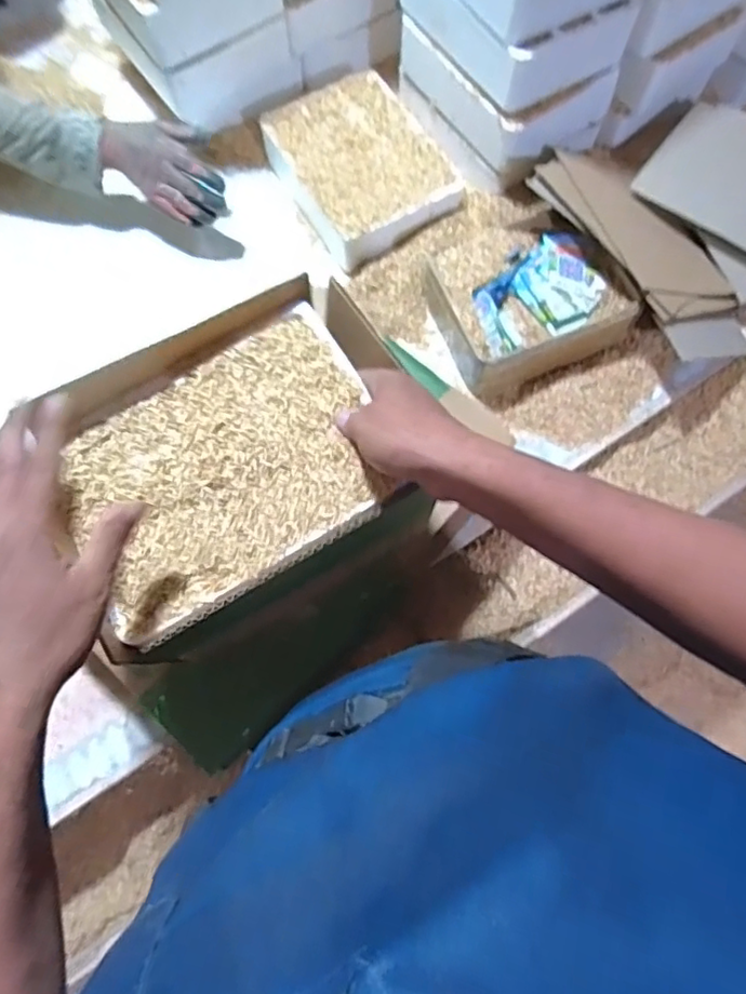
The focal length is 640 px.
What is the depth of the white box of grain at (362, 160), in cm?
88.7
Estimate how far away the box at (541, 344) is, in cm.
81.0
